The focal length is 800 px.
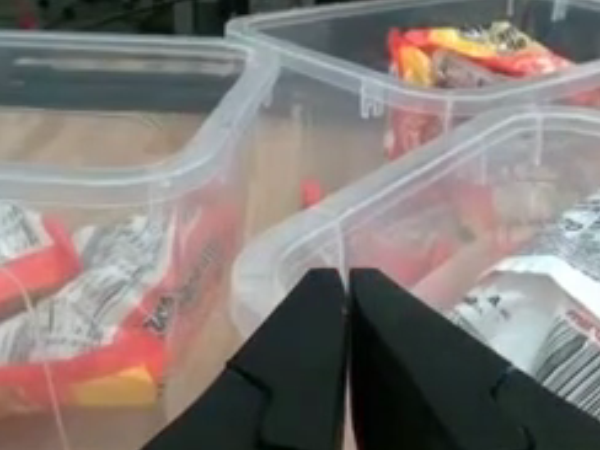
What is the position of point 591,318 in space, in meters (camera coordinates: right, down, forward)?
(0.073, 0.023, 0.205)

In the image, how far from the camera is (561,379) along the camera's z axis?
20.2cm

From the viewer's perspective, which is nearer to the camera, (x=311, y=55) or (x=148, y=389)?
(x=148, y=389)

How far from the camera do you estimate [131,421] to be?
30.1 centimetres

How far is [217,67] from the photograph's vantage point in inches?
16.17

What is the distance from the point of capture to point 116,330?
28.2cm

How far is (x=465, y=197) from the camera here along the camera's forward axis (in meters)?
0.28

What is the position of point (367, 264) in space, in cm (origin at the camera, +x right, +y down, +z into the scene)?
(2.0, 1.1, 24.1)

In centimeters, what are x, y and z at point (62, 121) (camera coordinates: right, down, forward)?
(-13.0, -5.7, 42.7)

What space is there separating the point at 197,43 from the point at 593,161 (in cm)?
20.6

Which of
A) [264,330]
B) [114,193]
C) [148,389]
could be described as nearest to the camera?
[264,330]

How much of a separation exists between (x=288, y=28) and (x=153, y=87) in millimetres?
100

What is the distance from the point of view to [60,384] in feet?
0.96

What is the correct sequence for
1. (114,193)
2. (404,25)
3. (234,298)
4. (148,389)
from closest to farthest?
1. (234,298)
2. (114,193)
3. (148,389)
4. (404,25)

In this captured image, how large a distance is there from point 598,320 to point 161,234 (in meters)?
0.13

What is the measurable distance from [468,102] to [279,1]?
0.31 meters

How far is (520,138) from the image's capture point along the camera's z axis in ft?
1.00

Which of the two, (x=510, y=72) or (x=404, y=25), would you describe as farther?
(x=404, y=25)

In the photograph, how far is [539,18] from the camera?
54.7 cm

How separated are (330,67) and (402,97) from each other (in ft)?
0.15

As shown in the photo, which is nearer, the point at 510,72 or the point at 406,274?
the point at 406,274

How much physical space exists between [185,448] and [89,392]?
0.25 meters

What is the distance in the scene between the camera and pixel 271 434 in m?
0.06
